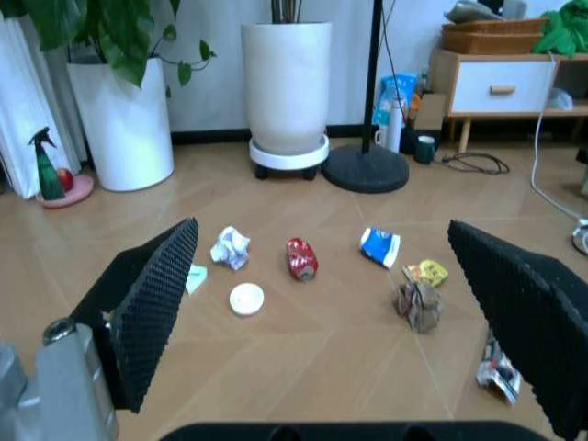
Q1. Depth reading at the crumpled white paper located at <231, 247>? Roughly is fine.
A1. 899 mm from the camera.

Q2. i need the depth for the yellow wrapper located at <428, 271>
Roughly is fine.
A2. It's roughly 870 mm from the lens.

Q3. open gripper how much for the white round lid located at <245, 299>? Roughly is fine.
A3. I'd estimate 90 mm.

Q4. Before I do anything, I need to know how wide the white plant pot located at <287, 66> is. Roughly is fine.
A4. Somewhere near 354 mm.

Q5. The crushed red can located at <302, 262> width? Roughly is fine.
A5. About 86 mm across.

